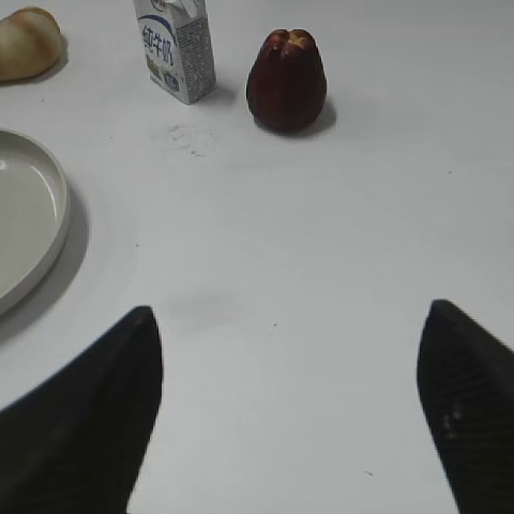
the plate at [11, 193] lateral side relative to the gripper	left
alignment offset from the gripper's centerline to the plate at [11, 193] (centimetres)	23 to the left and 8 down
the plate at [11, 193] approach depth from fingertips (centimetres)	32
